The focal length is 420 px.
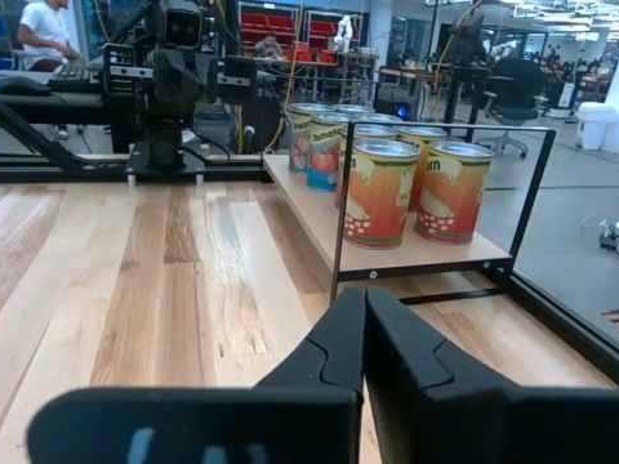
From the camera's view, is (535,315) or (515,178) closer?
(535,315)

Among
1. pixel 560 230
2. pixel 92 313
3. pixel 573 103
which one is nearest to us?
pixel 92 313

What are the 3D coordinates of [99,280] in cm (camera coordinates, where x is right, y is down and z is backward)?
(-21.0, 4.9, -42.4)

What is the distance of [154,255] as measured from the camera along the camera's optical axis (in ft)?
1.56

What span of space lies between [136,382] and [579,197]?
4.08 meters

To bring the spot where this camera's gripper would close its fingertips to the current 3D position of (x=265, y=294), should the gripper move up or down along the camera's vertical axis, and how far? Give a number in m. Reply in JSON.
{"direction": "down", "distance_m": 0.043}

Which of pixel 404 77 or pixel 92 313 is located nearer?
pixel 92 313

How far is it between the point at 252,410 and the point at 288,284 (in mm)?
408

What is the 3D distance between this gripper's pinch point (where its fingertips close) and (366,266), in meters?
0.29

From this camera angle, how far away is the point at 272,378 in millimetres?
63

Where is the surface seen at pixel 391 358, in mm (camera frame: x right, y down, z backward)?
(15, 23, -76)

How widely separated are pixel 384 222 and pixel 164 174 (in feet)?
1.38

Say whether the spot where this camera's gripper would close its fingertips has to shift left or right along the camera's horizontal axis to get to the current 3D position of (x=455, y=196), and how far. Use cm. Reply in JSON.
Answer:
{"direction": "right", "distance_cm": 13.9}

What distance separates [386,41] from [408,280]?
3.97m

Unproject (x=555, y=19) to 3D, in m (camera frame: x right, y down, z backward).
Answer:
(2.540, -2.192, -4.240)

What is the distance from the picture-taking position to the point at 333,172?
572mm

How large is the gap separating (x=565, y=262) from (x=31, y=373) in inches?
107.80

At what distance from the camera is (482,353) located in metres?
0.36

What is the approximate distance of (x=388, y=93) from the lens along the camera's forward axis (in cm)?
394.2

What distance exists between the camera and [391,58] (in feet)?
13.04

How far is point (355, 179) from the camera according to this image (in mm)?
417

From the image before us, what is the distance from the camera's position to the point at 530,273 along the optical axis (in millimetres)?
2265

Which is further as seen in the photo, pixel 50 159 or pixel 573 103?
pixel 573 103

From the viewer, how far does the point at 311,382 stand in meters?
0.06

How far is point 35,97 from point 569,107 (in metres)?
5.11

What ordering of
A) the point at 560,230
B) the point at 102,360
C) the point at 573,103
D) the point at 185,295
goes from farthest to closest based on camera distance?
1. the point at 573,103
2. the point at 560,230
3. the point at 185,295
4. the point at 102,360

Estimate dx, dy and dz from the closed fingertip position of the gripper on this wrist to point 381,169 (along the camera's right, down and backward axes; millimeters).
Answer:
(55, -79, -289)
